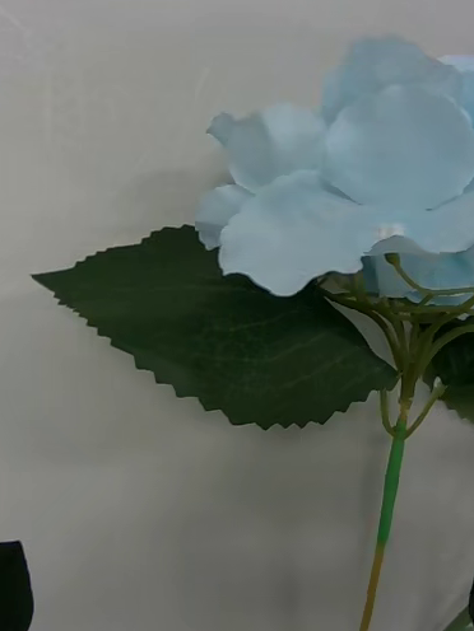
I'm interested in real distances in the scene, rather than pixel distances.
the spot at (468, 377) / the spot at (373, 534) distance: 0.08 m
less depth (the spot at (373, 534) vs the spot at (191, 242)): the spot at (191, 242)
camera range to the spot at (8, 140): 0.17 m
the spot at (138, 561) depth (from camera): 0.19 m
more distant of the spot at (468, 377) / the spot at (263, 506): the spot at (263, 506)
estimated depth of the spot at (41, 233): 0.17 m
